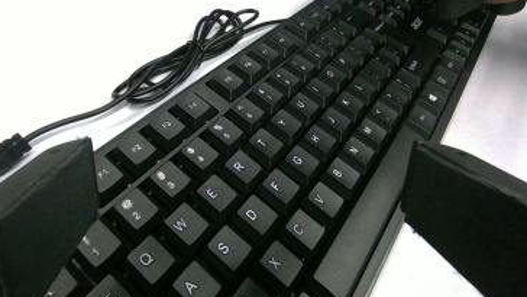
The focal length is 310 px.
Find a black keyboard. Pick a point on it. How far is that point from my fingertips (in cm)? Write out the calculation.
Where the fingertips would meet: pixel (250, 146), depth ≈ 11.2 cm
Black keyboard: pixel (249, 178), depth ≈ 14.4 cm
Forward = object depth − fingertip depth = 14.4 − 11.2 = 3.2 cm
Right of the fingertips ≈ 0.3 cm
Down from the fingertips ≈ 1.7 cm
Distance = √(forward² + right² + down²) = √(3.2² + 0.3² + 1.7²) = 3.6 cm
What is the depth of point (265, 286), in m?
0.121
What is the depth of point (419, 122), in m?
0.185
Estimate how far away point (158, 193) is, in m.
0.135
